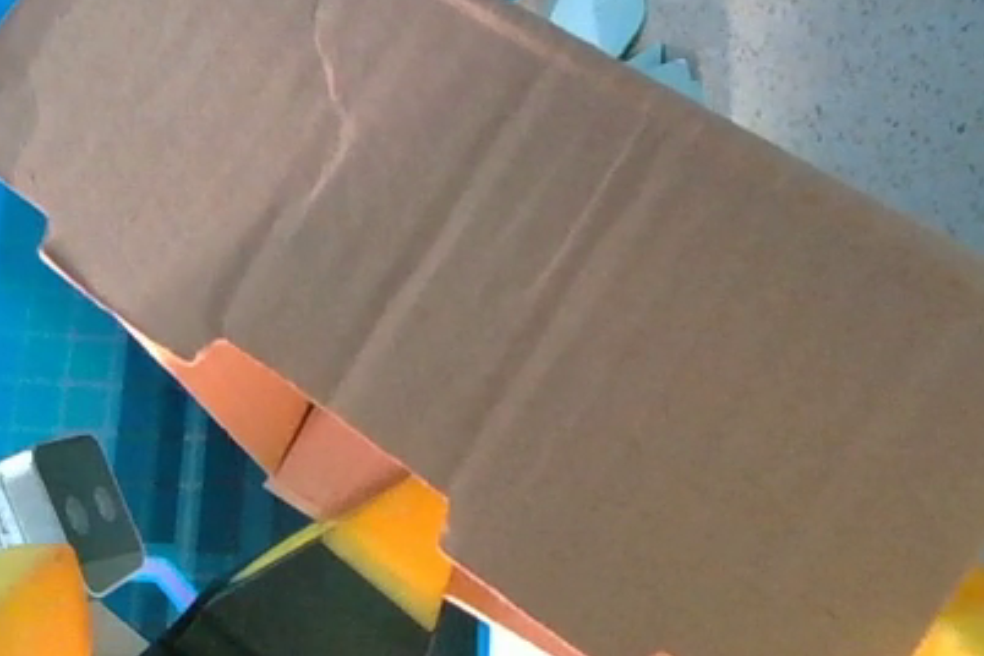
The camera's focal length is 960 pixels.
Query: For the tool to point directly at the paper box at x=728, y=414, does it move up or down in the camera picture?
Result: up
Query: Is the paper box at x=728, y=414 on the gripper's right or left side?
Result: right
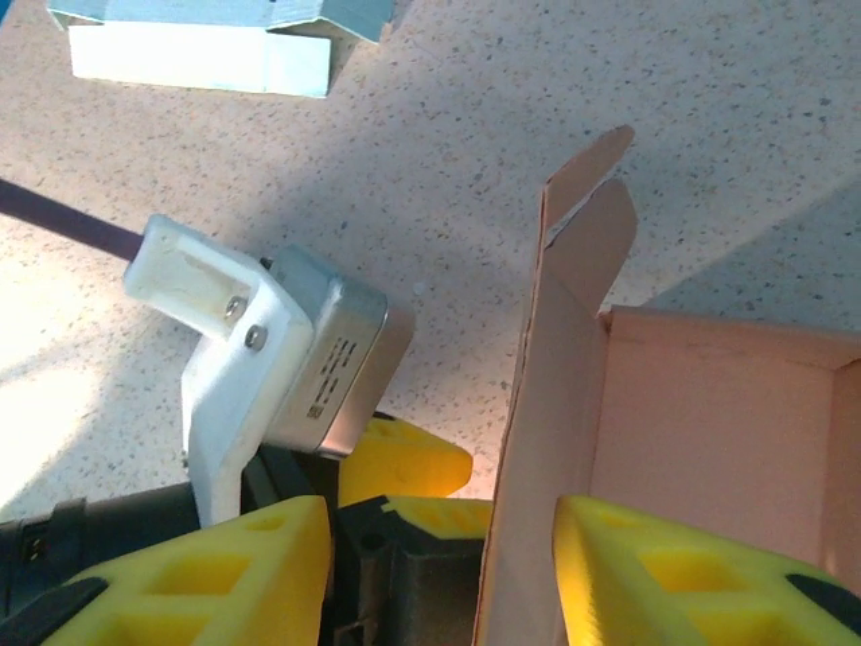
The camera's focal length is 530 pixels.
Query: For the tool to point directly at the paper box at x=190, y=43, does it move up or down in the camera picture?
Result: up
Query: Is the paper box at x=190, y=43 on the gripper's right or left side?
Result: left
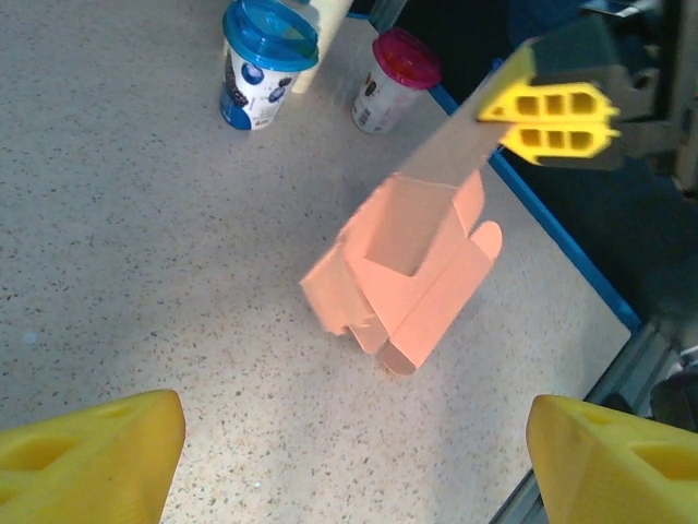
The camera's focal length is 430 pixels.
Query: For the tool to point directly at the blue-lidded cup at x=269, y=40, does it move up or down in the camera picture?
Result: up
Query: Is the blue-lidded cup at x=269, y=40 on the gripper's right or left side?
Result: left
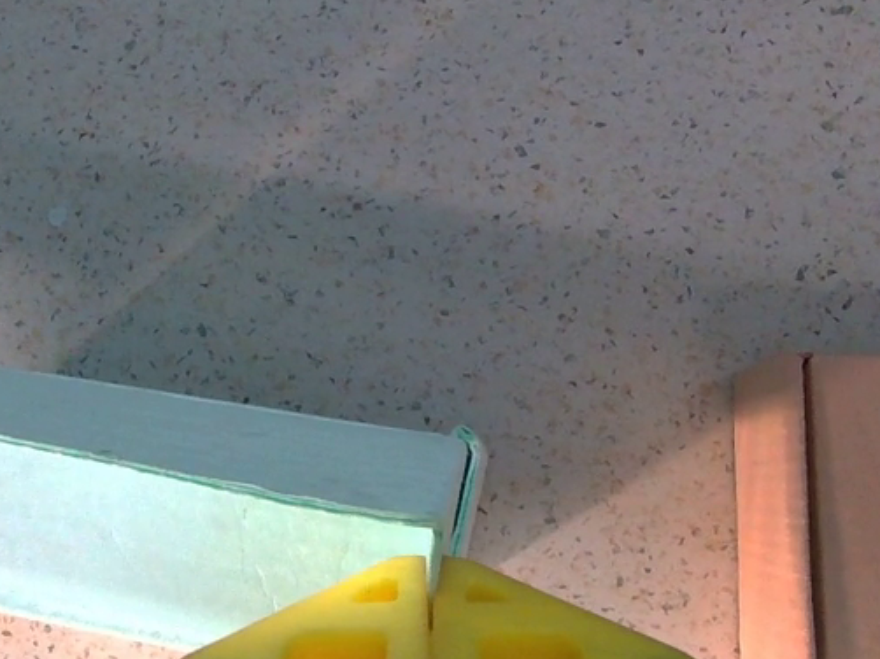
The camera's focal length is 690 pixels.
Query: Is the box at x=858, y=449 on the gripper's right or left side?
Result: right
